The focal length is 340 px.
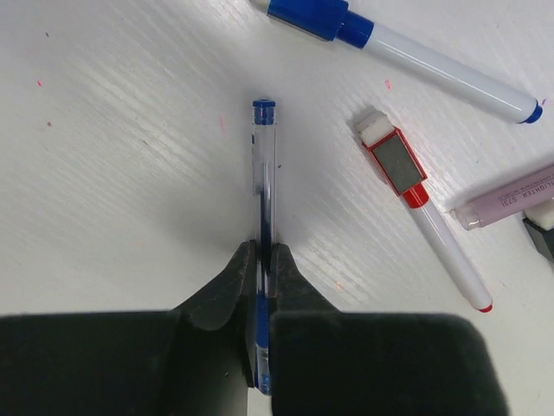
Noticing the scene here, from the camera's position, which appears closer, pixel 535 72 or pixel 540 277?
pixel 535 72

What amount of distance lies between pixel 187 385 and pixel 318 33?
10.2 centimetres

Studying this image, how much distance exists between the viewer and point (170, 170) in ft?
0.435

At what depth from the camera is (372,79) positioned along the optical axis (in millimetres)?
120

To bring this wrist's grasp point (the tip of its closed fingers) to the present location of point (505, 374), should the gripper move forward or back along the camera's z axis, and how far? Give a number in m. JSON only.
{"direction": "forward", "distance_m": 0.039}

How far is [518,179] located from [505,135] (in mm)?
21

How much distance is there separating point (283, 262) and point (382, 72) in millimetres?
75

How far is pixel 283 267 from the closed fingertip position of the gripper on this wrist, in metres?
0.040

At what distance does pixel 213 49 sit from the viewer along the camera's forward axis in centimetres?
11.5

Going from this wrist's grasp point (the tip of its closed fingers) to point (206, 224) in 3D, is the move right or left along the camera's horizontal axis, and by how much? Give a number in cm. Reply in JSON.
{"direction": "left", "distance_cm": 2.5}

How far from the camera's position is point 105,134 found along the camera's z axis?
126 millimetres

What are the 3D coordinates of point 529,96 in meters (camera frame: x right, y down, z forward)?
(0.090, -0.042, 0.120)

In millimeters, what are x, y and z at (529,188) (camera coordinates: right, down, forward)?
(99, -10, 133)

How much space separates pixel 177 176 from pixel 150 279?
5.3 centimetres

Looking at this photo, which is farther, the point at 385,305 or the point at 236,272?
the point at 385,305

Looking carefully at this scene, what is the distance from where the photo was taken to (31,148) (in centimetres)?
12.7

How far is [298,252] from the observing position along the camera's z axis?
151mm

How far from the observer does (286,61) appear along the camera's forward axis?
0.385ft

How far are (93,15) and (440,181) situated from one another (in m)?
0.139

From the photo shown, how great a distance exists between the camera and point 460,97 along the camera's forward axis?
124mm

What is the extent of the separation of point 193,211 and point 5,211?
0.077m

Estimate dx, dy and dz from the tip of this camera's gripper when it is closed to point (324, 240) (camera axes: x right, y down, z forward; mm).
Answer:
(25, -4, -1)

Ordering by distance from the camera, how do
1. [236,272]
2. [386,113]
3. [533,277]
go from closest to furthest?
[236,272]
[386,113]
[533,277]

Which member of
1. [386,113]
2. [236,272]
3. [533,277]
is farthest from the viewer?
[533,277]

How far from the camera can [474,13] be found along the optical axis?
0.112m

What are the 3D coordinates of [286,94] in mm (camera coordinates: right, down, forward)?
(3, -43, 122)
